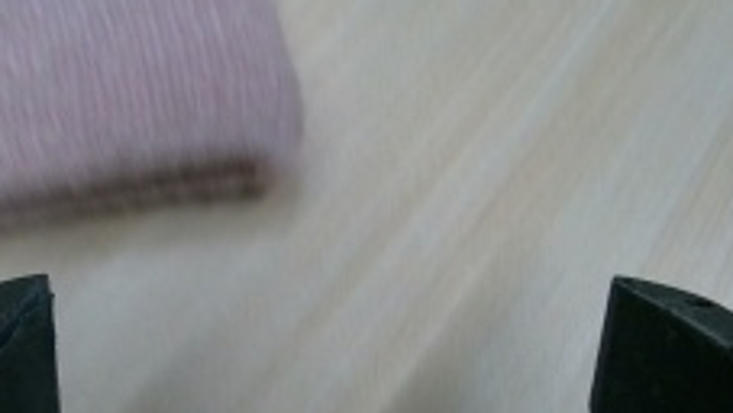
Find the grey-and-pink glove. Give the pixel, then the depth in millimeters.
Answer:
[66, 62], 124 millimeters

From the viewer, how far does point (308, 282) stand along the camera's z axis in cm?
13.1

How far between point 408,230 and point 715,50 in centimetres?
8.7

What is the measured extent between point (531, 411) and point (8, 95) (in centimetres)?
10.9

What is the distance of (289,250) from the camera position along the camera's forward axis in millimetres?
134

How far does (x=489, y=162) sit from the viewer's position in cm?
15.0

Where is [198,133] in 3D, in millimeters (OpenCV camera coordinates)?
(-30, -13, 121)

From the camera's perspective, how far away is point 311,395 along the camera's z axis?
0.399 feet

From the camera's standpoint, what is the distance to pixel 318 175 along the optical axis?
0.14m

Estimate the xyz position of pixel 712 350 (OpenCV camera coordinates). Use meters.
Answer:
(0.036, 0.015, 0.078)

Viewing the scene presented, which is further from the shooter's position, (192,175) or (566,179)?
(566,179)

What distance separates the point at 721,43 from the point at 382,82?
0.08 meters

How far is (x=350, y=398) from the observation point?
0.12 metres

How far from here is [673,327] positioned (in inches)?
3.29

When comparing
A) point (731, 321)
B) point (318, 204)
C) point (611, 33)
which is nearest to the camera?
point (731, 321)

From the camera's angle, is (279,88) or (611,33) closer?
(279,88)

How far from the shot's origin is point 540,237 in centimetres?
14.4

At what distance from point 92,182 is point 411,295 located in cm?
6.2
